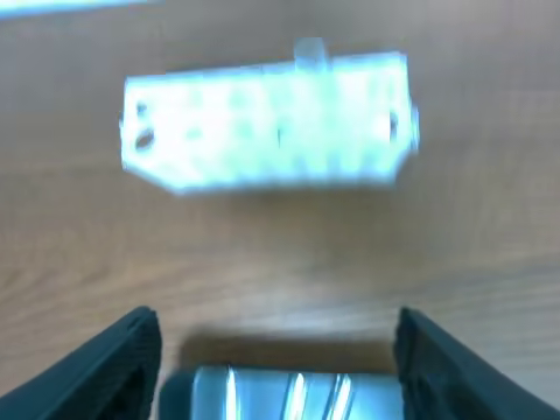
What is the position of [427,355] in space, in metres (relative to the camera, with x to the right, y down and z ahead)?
(0.031, 0.031, 0.081)

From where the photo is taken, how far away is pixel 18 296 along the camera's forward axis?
13.06 inches

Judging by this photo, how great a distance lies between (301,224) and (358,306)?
0.077 m

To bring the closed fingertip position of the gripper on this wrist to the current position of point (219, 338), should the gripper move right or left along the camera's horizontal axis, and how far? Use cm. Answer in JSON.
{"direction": "left", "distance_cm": 4.7}

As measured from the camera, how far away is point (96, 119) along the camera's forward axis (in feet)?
1.146

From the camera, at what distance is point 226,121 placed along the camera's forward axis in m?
0.241

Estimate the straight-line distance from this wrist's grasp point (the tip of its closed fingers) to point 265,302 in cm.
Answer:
20.7

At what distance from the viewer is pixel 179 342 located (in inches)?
12.01

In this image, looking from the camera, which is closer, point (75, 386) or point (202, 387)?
point (75, 386)

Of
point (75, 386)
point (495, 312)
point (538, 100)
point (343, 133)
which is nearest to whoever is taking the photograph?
point (75, 386)

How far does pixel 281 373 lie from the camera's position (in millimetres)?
289

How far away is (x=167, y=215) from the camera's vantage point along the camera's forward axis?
0.326m

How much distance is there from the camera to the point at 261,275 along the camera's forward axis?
307 millimetres

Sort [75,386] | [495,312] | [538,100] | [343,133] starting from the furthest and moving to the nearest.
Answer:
[538,100] → [495,312] → [343,133] → [75,386]

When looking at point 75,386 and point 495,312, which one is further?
point 495,312

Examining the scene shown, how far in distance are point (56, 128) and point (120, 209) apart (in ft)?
0.342

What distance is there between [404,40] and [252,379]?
302 mm

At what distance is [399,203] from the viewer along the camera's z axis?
0.302 meters

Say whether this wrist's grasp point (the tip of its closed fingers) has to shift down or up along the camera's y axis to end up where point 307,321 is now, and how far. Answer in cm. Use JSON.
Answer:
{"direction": "down", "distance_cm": 5.5}

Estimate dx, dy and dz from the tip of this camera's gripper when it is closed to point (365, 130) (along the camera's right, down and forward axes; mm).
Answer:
(52, -79, 130)

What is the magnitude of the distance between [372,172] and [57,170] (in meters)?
0.280

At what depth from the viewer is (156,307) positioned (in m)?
0.314

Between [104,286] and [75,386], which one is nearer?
[75,386]

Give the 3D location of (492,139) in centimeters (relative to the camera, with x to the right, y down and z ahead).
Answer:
(16.7, -5.5, 30.0)

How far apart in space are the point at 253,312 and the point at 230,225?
7.3 centimetres

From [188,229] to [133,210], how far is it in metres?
0.053

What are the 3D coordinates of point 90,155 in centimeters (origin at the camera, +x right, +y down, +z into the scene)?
(-17.2, -4.9, 34.4)
